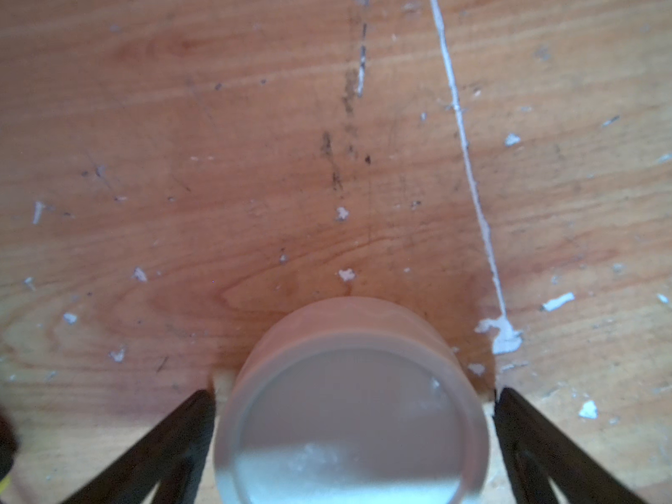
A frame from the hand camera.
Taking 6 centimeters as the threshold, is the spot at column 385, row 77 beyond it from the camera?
Yes.
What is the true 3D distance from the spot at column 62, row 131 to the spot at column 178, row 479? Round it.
~10 centimeters.
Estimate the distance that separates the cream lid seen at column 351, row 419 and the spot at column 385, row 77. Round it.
~9 centimeters.
